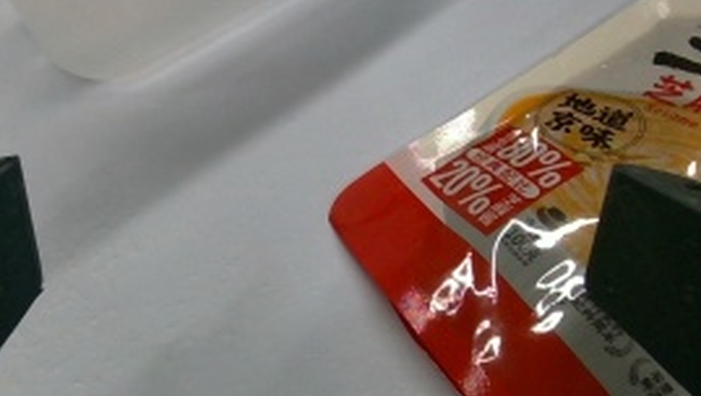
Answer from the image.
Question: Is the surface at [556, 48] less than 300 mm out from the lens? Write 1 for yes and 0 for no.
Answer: 1

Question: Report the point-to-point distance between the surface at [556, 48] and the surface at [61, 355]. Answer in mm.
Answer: 162 mm

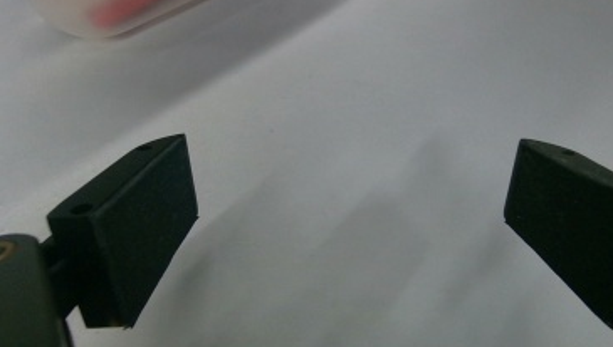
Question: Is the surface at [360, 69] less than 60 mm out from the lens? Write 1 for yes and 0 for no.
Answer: 0

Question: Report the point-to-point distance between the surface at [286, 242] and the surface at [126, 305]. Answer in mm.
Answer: 55 mm

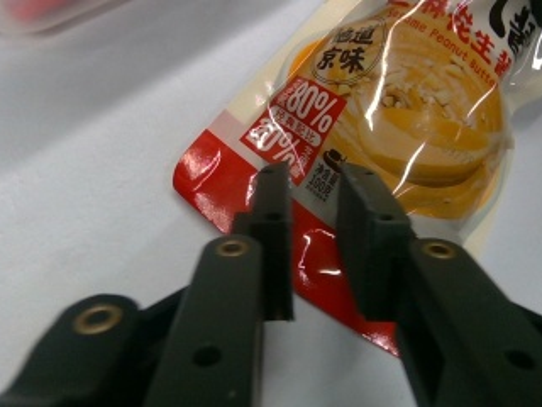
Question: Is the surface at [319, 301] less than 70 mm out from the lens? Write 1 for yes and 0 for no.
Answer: 0

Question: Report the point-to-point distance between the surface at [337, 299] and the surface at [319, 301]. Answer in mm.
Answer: 5 mm

